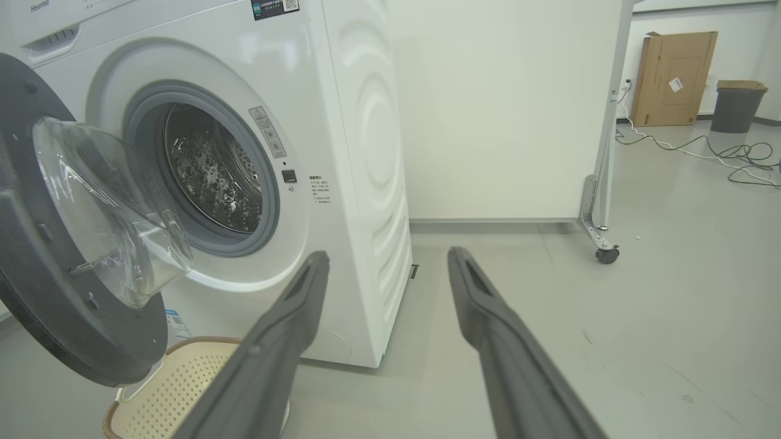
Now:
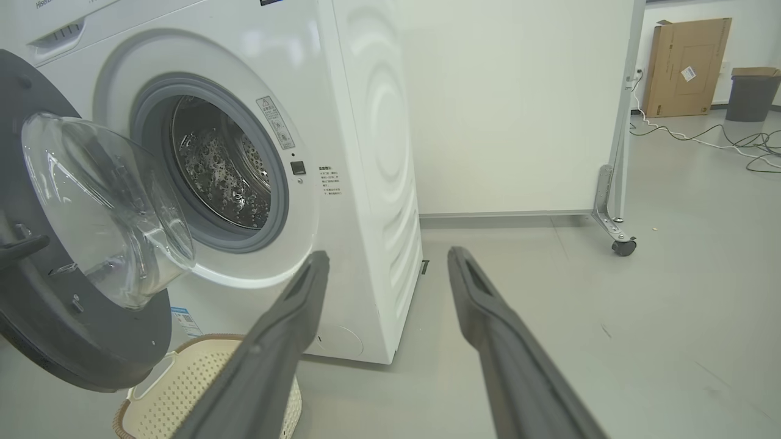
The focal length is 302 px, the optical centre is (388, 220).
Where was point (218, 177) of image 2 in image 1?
[210, 179]
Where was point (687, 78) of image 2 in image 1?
[674, 89]
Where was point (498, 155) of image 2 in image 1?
[487, 163]
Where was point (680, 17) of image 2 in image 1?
[668, 29]
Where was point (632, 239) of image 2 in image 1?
[615, 247]
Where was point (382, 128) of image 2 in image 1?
[372, 137]
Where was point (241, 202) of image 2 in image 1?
[233, 205]
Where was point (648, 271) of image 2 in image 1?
[630, 279]
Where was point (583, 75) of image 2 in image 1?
[570, 87]
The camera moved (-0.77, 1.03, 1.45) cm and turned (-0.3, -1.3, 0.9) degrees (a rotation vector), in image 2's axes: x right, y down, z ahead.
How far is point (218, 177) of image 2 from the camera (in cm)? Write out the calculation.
Same point in image 1: (210, 179)
Lens distortion: small
With the camera's turn undone = (210, 179) rotated by (0.3, 1.3, -0.9) degrees = (218, 181)
Shift in y = 181 - 177 = 4 px, too small to triangulate
Depth ≈ 61.7 cm
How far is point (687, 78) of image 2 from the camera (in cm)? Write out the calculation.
Same point in image 1: (674, 89)
Lens distortion: too large to triangulate
Depth ≈ 227.0 cm
